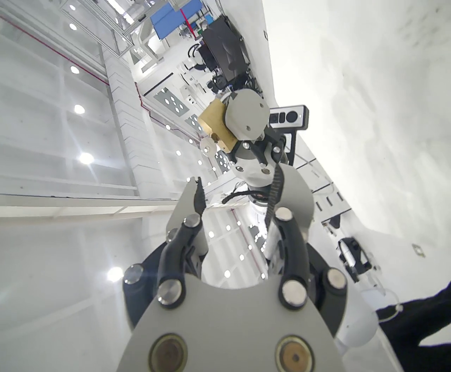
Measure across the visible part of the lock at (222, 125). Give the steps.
True size ≈ 4.4 cm
Endpoints: (205, 108), (237, 140)
Apparent size = √((237 − 205)² + (140 − 108)²) = 45 px
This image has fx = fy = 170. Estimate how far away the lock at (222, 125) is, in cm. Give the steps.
Depth = focal length × true size / apparent size = 170 × 4.4 / 45 = 16.6 cm
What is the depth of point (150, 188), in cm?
361.6
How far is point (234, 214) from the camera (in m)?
6.627
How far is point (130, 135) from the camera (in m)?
3.669
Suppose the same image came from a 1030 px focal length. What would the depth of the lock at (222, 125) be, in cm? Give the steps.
Depth = focal length × true size / apparent size = 1030 × 4.4 / 45 = 100.7 cm
